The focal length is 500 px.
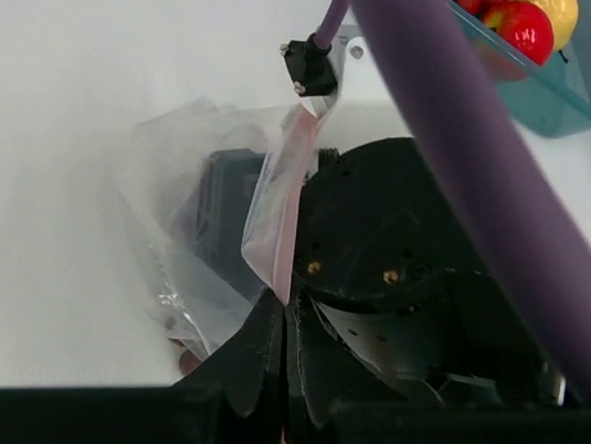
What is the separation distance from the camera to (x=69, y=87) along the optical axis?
0.355 m

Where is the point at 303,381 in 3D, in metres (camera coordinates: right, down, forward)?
(0.001, 0.026, 0.080)

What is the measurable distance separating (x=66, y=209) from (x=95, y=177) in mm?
31

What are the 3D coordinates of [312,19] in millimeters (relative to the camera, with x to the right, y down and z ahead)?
(16, -194, 486)

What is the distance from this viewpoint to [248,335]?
10.4 cm

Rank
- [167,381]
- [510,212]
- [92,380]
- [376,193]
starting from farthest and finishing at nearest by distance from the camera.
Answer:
[167,381]
[92,380]
[376,193]
[510,212]

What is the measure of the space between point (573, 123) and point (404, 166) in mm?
501

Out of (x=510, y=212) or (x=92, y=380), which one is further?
(x=92, y=380)

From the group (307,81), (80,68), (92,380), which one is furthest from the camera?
(80,68)

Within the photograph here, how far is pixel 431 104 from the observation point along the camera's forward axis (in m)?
0.063

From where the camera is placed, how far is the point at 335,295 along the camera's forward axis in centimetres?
13.5

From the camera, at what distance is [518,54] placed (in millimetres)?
485

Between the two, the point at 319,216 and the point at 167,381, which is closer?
the point at 319,216

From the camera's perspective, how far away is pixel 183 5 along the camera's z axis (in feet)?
1.384

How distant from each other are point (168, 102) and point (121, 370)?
203 millimetres

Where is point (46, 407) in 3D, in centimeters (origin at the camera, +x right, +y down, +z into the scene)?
(-1.7, 1.3, 3.3)

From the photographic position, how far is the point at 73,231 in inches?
12.95

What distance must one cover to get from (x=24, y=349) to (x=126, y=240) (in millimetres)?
93

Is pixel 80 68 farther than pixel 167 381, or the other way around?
pixel 80 68

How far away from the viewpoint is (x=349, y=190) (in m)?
0.151

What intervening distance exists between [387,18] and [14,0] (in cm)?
38.6

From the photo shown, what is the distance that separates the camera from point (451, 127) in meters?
0.062
